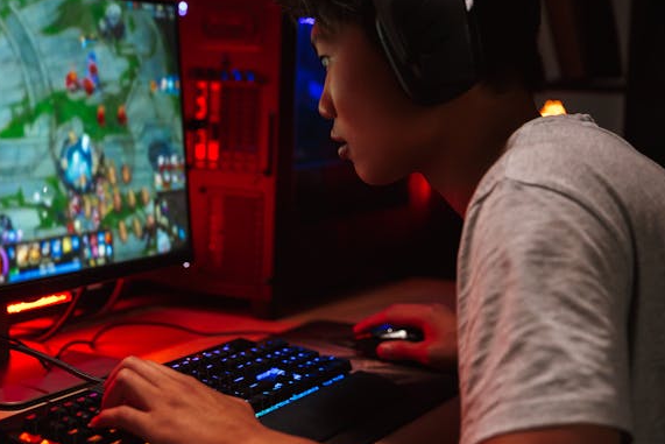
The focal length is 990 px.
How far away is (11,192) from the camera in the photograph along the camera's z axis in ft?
3.61

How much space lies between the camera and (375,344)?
1289 millimetres

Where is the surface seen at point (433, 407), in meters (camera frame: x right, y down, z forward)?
(0.11, 0.20, 1.06)

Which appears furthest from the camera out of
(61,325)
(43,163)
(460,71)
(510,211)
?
(61,325)

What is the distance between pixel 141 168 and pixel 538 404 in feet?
2.55

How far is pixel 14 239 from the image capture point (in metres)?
1.10

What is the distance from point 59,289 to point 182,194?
0.86 feet

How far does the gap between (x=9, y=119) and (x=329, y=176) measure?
0.60 m

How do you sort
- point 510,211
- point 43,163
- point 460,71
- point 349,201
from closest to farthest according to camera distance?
point 510,211 < point 460,71 < point 43,163 < point 349,201

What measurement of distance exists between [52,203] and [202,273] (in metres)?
0.40

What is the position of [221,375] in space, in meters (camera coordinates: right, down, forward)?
(-0.11, 0.16, 1.02)

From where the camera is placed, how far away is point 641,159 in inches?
32.9

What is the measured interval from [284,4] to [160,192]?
1.30 feet

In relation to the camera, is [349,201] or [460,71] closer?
[460,71]

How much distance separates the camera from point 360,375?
3.67 feet

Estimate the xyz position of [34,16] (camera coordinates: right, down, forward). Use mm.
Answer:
(-346, -238, 1128)

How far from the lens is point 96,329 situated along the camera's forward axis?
1376 mm

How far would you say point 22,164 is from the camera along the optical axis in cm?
112

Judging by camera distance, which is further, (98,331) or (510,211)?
(98,331)

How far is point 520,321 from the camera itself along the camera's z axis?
2.19 ft

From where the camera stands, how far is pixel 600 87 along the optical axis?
2.44m

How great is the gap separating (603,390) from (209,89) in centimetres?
96

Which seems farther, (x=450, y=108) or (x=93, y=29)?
(x=93, y=29)
